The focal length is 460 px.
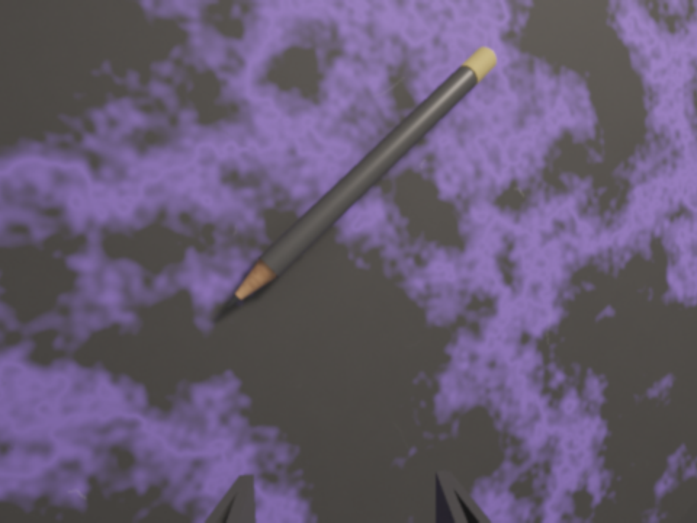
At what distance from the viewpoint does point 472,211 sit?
184mm

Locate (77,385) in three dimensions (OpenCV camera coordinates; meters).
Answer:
(-0.082, 0.037, 0.136)

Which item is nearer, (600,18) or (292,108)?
(292,108)

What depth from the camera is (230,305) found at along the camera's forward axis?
0.478ft

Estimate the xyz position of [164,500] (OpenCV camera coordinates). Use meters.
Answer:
(-0.059, 0.077, 0.146)

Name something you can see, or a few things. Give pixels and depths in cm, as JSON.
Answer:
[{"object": "pen", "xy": [366, 173], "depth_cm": 15.7}]

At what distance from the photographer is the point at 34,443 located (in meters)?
0.132

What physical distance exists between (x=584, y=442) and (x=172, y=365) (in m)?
0.182

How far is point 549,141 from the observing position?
0.196 meters

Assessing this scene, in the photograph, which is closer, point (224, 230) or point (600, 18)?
point (224, 230)

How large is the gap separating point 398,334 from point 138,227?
0.098 metres

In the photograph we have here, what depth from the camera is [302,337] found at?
160 mm

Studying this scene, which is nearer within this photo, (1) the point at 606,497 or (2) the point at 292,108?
(2) the point at 292,108

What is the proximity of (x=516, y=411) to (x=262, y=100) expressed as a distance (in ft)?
0.523

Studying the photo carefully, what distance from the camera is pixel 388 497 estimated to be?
0.574ft

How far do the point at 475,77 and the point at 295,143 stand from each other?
73mm

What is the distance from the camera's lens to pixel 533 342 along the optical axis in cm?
19.7

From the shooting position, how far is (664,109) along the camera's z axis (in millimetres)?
220
